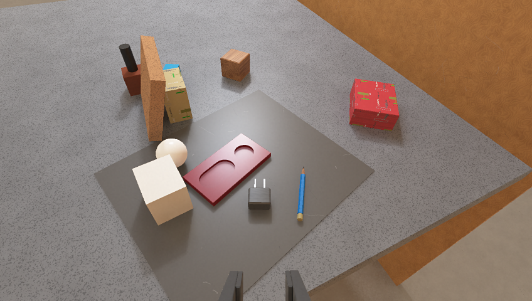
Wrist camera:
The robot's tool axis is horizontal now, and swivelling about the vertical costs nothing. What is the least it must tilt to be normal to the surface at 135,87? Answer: 0 degrees
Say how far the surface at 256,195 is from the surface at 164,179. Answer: 0.12 meters
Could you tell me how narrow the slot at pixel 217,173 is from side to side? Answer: 0.03 meters
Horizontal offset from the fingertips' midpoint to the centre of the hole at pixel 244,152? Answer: 0.24 meters
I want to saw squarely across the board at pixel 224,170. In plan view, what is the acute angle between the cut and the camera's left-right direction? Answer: 39 degrees
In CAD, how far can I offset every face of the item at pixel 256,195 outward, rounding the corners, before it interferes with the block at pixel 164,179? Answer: 0.07 meters
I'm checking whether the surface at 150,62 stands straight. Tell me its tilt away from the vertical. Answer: 74 degrees
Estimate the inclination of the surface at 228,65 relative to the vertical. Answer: 0 degrees
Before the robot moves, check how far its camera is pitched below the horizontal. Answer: 48 degrees
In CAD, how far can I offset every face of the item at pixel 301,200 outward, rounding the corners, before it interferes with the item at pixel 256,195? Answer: 0.04 meters
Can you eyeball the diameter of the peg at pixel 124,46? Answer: 0.02 meters
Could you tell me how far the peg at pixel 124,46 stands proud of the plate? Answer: 0.05 meters
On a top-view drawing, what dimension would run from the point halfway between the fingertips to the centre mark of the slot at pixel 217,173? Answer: 0.21 meters
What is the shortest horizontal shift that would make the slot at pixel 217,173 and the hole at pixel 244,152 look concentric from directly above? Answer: 0.05 meters
